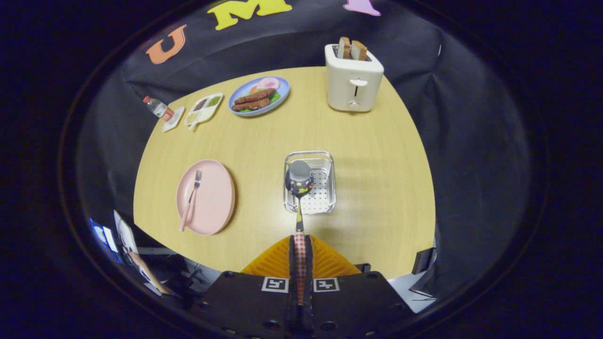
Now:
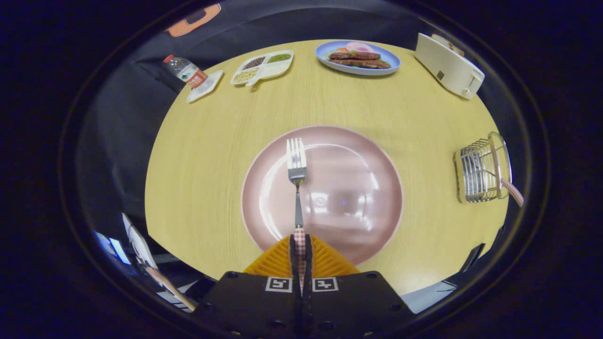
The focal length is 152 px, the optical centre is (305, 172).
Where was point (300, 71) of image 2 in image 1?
[219, 117]
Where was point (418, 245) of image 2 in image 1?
[255, 233]
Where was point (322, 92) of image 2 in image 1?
[223, 133]
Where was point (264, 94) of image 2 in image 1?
[199, 135]
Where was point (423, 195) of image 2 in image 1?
[258, 200]
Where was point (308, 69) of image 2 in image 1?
[224, 113]
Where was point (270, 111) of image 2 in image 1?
[198, 147]
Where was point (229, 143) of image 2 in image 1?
[179, 165]
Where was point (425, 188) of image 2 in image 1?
[261, 195]
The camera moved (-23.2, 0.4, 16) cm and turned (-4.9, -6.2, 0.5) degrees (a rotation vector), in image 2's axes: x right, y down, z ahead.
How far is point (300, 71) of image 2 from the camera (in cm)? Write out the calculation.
In image 1: (219, 117)
Lens distortion: too large to triangulate
Depth ≈ 26.5 cm
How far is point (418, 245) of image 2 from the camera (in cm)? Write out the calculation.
In image 1: (255, 233)
Lens distortion: too large to triangulate
Depth ≈ 14.4 cm
